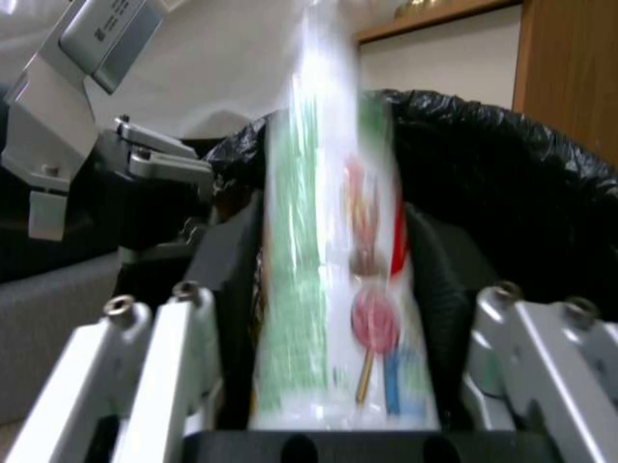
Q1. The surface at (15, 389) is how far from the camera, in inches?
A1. Approx. 19.4 inches

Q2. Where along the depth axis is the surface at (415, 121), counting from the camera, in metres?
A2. Approx. 0.167 metres

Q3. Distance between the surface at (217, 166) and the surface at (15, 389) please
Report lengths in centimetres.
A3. Approx. 55.9 centimetres

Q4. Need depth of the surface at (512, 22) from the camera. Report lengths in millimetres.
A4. Approx. 346 millimetres

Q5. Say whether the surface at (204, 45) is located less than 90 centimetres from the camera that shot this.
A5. Yes

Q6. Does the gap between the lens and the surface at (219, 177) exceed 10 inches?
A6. No

